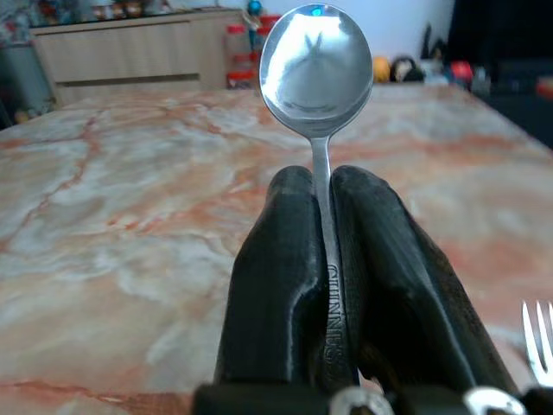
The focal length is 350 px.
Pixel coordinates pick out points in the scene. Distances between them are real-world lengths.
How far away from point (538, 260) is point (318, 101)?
0.223m

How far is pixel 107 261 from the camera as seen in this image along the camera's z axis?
0.891 feet

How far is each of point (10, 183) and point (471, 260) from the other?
0.496m

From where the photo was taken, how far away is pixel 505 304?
0.211 metres

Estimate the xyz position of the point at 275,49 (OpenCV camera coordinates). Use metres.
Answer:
(-0.001, -0.055, 0.126)

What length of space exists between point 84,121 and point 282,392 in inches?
29.19

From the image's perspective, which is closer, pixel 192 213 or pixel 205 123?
pixel 192 213

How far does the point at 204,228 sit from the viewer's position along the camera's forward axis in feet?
1.004

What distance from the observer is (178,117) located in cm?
65.2

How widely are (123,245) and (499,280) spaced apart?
0.924ft

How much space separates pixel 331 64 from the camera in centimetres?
12.2

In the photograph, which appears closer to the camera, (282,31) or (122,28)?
(282,31)

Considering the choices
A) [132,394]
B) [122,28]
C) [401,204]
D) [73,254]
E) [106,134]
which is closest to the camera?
[401,204]

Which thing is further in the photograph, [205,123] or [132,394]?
[205,123]

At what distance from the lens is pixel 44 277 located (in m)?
0.258

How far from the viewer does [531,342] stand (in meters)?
0.186

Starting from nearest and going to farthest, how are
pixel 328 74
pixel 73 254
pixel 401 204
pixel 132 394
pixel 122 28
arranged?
pixel 401 204 → pixel 328 74 → pixel 132 394 → pixel 73 254 → pixel 122 28

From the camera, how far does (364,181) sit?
0.083 meters

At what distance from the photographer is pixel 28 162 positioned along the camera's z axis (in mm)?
482

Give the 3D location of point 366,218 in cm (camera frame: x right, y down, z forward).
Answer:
(1.8, 0.3, 7.0)

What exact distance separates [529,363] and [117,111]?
77.0cm

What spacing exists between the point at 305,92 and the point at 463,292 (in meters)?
0.084

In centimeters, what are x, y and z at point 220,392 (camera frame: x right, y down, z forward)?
(-1.0, 3.3, 6.0)
